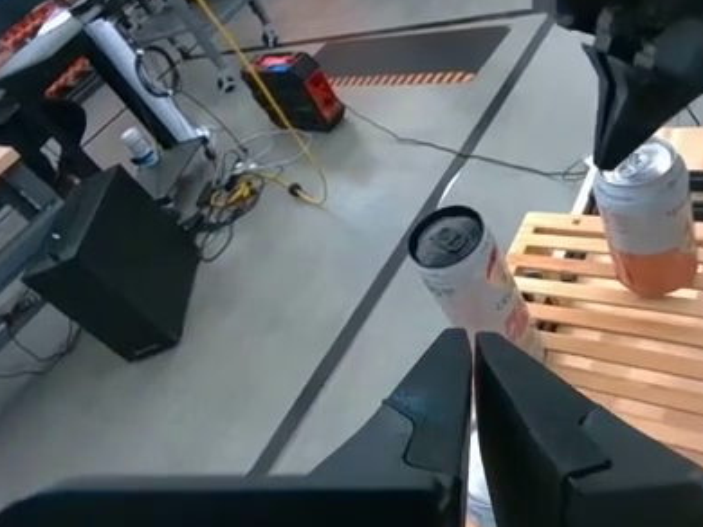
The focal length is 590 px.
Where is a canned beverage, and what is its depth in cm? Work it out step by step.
Location: (642, 190)
Endpoints: (606, 231), (691, 207)
Apparent size = sqrt((691 - 606)^2 + (231 - 207)^2) = 88 px
Physical size: about 6.2 cm
Distance from the camera = focal length * physical size / apparent size = 590 * 6.2 / 88 = 41.6 cm
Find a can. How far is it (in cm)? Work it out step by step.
Location: (455, 253)
Endpoints: (440, 308), (509, 273)
Apparent size = sqrt((509 - 440)^2 + (308 - 273)^2) = 77 px
Physical size: about 5.3 cm
Distance from the camera = focal length * physical size / apparent size = 590 * 5.3 / 77 = 40.6 cm
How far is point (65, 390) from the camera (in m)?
2.478
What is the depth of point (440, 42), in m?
3.305
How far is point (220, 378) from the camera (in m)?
2.163
